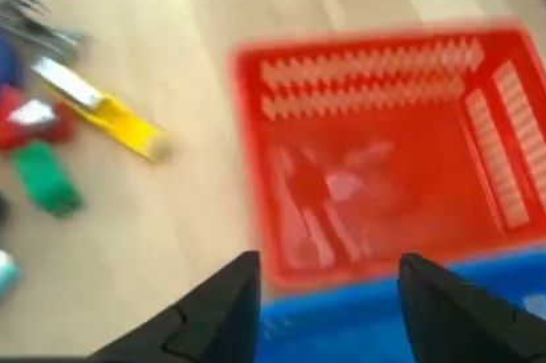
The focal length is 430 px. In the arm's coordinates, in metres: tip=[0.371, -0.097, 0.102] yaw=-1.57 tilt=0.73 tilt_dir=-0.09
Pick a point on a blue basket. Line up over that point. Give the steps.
Blue basket: pixel (331, 341)
Spot straight below the gripper: (307, 301)
Gap right in the picture ≈ 0.018 m
Gap up in the picture ≈ -0.012 m
Picture right, in the arm's axes = (cos(yaw), sin(yaw)) = (cos(-1.57), sin(-1.57)) = (0.001, -1.000)
Picture up, in the arm's axes = (-sin(yaw), cos(yaw)) = (1.000, 0.001)
Move = gap right × picture right + gap up × picture up = 0.018 × (0.001, -1.000) + (-0.012) × (1.000, 0.001) = (-0.012, -0.018) m
Goal = tip + move = (0.371, -0.097) + (-0.012, -0.018) = (0.359, -0.115) m
Length of the move = √((-0.012)² + (-0.018)²) = 0.022 m
Already lined up (within 0.02 m)? 0.022 ≥ 0.02, so no
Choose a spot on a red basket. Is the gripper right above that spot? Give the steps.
Red basket: pixel (415, 158)
Spot straight below the gripper: (307, 301)
Gap right in the picture ≈ 0.071 m
Gap up in the picture ≈ 0.090 m
Picture right, in the arm's axes = (cos(yaw), sin(yaw)) = (cos(-1.57), sin(-1.57)) = (0.001, -1.000)
Picture up, in the arm's axes = (-sin(yaw), cos(yaw)) = (1.000, 0.001)
Move = gap right × picture right + gap up × picture up = 0.071 × (0.001, -1.000) + 0.090 × (1.000, 0.001) = (0.090, -0.071) m
Goal = tip + move = (0.371, -0.097) + (0.090, -0.071) = (0.461, -0.168) m
Length of the move = √(0.090² + (-0.071)²) = 0.115 m
Lined up (within 0.02 m)? 0.115 ≥ 0.02, so no
